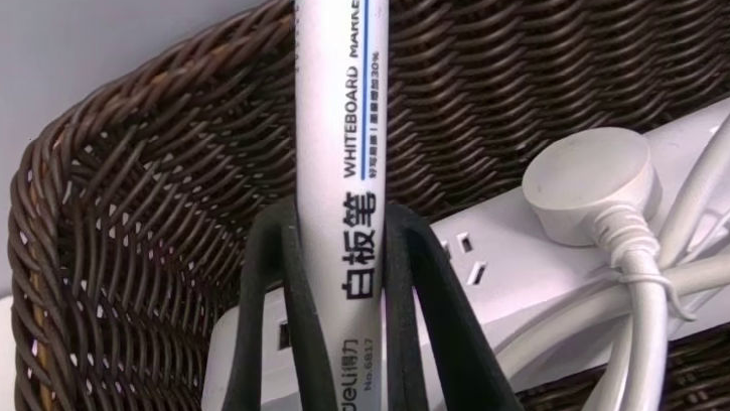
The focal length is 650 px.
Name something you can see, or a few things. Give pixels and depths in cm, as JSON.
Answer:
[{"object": "white power strip", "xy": [702, 175], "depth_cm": 15.6}, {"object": "white whiteboard marker", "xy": [342, 85], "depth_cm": 10.8}]

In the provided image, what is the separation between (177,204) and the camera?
216 millimetres

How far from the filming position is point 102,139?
19.0cm

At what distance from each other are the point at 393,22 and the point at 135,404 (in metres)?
0.13

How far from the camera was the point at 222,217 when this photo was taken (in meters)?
0.23

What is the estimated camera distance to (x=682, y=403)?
21.4cm

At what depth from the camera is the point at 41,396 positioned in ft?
0.50

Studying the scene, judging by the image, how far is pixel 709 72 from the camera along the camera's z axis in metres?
0.25

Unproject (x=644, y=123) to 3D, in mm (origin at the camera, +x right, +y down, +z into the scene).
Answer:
(102, -30, 255)

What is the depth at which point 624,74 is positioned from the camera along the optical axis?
237 millimetres

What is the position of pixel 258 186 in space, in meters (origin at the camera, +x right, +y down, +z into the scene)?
(-0.039, -0.007, 0.230)

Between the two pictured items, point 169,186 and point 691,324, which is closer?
point 691,324

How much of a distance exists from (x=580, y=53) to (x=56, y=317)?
7.08 inches

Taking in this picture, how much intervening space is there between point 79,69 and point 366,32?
4.96 inches

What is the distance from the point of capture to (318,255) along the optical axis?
11.3 cm

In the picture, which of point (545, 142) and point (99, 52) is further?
point (545, 142)

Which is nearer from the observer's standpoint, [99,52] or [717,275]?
[717,275]
